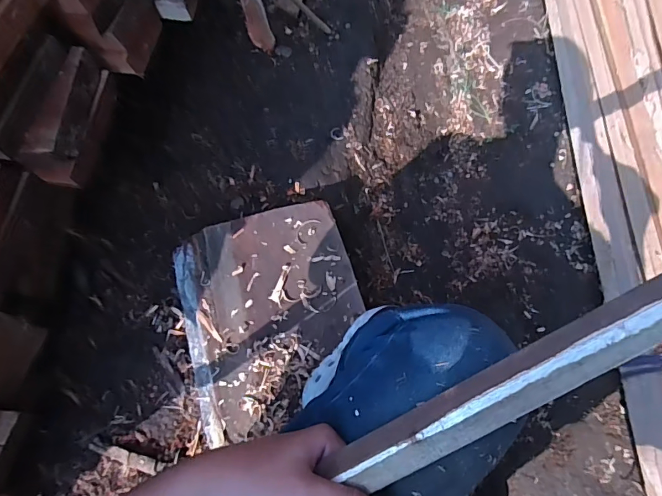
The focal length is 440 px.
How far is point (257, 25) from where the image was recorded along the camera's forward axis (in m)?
1.097

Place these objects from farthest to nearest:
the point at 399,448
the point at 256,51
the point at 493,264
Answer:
the point at 256,51
the point at 493,264
the point at 399,448

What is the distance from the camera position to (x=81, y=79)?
2.298 ft

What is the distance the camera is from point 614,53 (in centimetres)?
80.2

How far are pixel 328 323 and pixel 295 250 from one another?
0.489ft

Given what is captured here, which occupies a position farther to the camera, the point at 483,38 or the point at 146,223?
the point at 483,38

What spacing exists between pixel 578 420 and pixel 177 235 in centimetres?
87.6

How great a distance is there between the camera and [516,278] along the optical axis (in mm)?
920

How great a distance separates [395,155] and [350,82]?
8.08 inches

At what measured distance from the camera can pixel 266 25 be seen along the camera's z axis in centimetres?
110.4

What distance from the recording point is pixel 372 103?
1.085 meters

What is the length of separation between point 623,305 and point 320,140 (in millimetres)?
851

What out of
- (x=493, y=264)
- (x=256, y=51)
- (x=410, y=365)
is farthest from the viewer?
(x=256, y=51)

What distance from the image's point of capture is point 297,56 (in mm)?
1085

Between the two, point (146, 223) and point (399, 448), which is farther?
point (146, 223)

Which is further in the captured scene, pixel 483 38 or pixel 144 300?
pixel 483 38

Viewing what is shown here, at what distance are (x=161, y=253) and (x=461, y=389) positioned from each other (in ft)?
2.570

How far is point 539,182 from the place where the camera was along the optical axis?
95.6cm

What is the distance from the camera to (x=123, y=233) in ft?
2.959

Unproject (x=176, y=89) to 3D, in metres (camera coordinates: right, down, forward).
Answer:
(-0.332, -0.342, 0.986)

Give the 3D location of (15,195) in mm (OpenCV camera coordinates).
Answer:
(-448, -74, 661)

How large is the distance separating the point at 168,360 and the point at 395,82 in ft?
2.845

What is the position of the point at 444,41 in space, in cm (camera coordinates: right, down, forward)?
(31.4, -56.7, 119.6)
